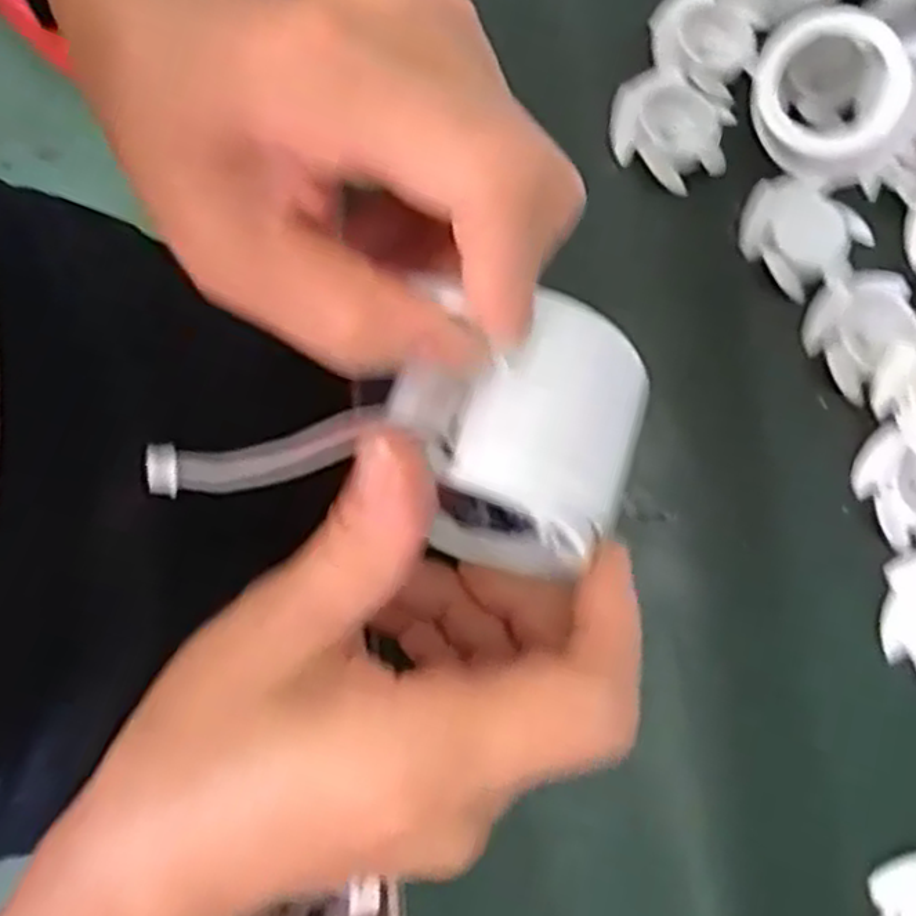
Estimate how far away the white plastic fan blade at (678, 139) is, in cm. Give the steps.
Opposite edges: (671, 68), (671, 193)
Physical size ≈ 4.3 cm
Size in the image = 193 − 68 = 125 px
Focal length ≈ 940 px
Depth = focal length × physical size / size in the image = 940 × 4.3 / 125 = 32.3 cm
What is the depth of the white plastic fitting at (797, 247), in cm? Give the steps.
Opposite edges: (754, 189), (851, 268)
Physical size ≈ 4.3 cm
Size in the image = √((851 − 754)² + (268 − 189)²) = 125 px
Depth = focal length × physical size / size in the image = 940 × 4.3 / 125 = 32.3 cm
